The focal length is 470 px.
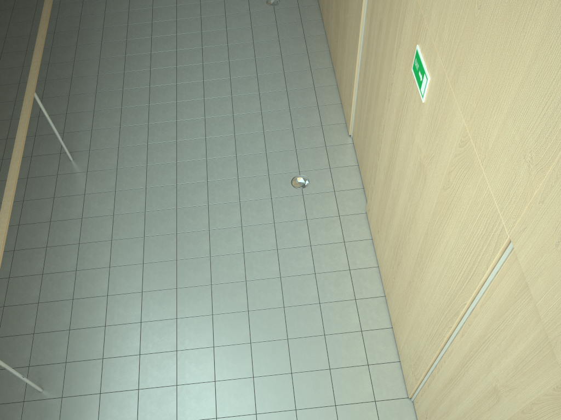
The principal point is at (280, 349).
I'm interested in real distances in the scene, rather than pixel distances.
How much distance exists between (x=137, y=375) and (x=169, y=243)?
140 centimetres

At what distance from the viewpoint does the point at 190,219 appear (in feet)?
15.3

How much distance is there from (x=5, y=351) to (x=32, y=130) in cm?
283

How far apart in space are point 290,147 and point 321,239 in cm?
128

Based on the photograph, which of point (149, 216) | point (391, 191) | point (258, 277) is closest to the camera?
point (391, 191)

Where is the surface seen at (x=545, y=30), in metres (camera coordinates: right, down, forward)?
(0.88, -1.06, 1.54)

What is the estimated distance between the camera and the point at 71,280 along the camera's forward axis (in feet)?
14.5

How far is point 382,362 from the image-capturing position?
12.8 feet

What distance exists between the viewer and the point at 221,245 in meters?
4.51

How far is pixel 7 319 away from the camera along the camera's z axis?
4258mm

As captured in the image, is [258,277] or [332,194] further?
[332,194]

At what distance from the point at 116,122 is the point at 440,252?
4.33 metres

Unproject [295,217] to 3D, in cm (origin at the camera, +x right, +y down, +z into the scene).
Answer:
(14, -130, 461)

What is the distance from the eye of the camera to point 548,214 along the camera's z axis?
5.36 feet

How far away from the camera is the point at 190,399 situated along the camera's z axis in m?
3.85

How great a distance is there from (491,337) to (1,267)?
4426 mm

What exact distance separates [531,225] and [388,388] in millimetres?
2210

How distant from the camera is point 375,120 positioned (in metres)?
4.00

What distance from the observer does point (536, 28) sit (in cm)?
159

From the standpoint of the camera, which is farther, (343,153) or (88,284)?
(343,153)

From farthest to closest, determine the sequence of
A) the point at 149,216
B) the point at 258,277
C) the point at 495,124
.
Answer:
the point at 149,216 > the point at 258,277 > the point at 495,124

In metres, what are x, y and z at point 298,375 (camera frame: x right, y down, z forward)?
(0.15, 0.23, 3.89)
